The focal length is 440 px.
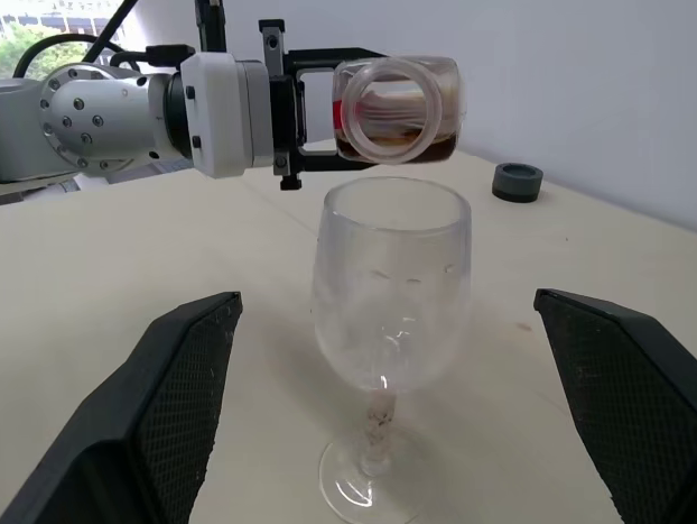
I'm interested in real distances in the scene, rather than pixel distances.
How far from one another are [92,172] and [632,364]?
0.281 m

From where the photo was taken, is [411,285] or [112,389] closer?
[112,389]

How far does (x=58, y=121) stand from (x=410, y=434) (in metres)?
0.280

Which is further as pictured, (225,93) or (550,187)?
(550,187)

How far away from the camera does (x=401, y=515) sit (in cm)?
24.4

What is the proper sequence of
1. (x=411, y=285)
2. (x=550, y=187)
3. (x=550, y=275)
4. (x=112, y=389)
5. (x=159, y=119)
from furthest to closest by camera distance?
1. (x=550, y=187)
2. (x=550, y=275)
3. (x=159, y=119)
4. (x=411, y=285)
5. (x=112, y=389)

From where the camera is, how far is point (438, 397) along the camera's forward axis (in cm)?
31.3

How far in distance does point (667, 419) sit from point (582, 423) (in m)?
0.022

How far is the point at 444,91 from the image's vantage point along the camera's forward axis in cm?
19.1

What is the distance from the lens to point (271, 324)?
378mm

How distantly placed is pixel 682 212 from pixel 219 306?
0.651 m

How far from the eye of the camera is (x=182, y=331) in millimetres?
73

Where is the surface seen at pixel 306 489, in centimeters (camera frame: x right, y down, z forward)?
(-2.5, 13.3, 25.5)

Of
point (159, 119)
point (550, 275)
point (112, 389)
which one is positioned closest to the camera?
point (112, 389)

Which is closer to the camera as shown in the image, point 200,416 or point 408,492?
point 200,416

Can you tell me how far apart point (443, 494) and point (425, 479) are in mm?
13

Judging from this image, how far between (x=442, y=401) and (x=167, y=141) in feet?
0.799

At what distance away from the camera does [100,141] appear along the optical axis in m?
0.244

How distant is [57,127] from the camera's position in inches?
9.49

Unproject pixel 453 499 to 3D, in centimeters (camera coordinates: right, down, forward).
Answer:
(6.0, 13.6, 25.1)

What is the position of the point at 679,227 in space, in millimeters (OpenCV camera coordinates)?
(423, -44, 562)

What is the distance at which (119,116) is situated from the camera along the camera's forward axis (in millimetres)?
238

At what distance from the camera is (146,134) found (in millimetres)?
242
